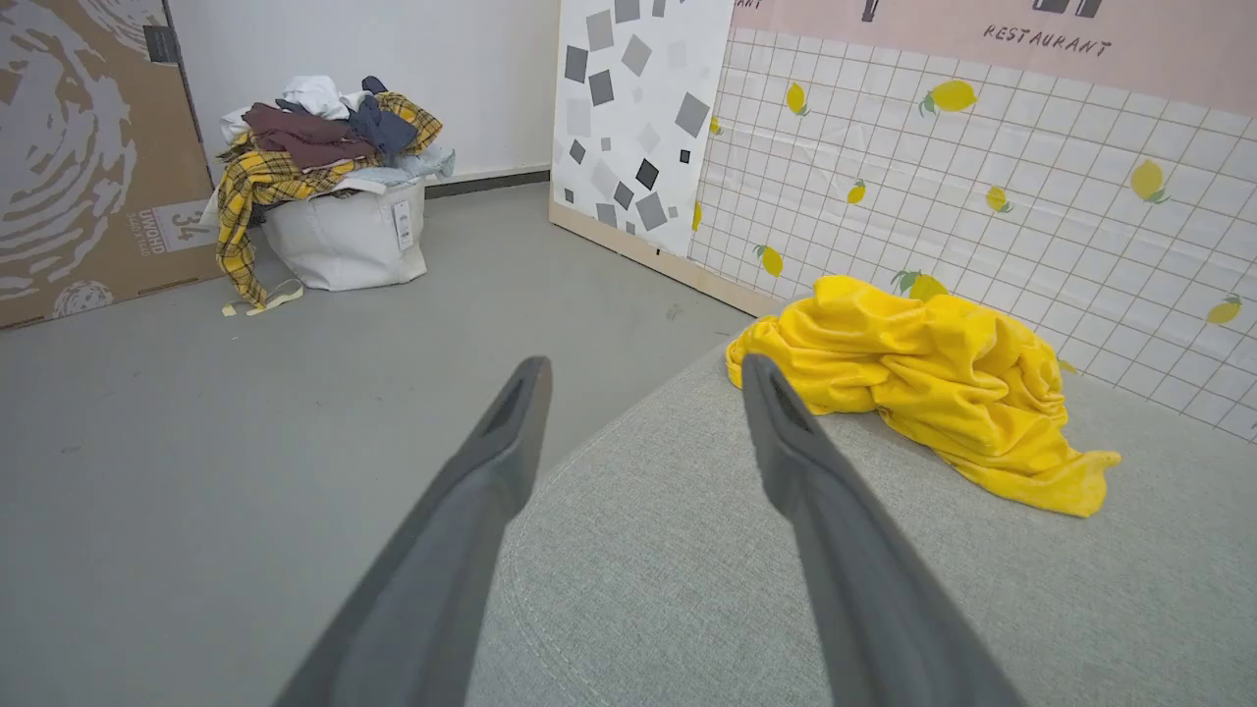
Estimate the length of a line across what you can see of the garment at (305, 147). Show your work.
Real span ≈ 10.2 cm
Opposite edges: (301, 168), (313, 116)
Apparent span = √((313 − 301)² + (168 − 116)²) = 53 px
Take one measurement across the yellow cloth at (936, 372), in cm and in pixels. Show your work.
Real span ≈ 9.6 cm
Opposite edges: (909, 438), (967, 301)
Apparent span = √((967 − 909)² + (438 − 301)²) = 149 px
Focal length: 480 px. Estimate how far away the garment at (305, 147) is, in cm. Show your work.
Distance from the camera = focal length × real span ÷ apparent span = 480 × 10.2 ÷ 53 = 92.4 cm
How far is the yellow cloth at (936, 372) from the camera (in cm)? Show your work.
Distance from the camera = focal length × real span ÷ apparent span = 480 × 9.6 ÷ 149 = 30.9 cm
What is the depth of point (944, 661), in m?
0.049
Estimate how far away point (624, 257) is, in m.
1.449
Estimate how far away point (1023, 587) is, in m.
0.235
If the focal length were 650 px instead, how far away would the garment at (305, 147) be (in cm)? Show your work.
Distance from the camera = focal length × real span ÷ apparent span = 650 × 10.2 ÷ 53 = 125.1 cm
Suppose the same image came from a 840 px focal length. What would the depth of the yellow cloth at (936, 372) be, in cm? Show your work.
Distance from the camera = focal length × real span ÷ apparent span = 840 × 9.6 ÷ 149 = 54.1 cm
